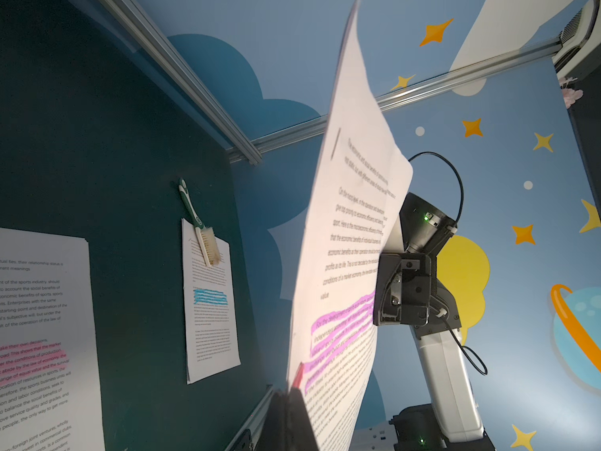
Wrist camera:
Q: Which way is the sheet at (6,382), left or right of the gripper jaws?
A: left
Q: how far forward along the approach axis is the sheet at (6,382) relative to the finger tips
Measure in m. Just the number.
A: 0.100
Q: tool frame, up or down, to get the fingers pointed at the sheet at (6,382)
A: down
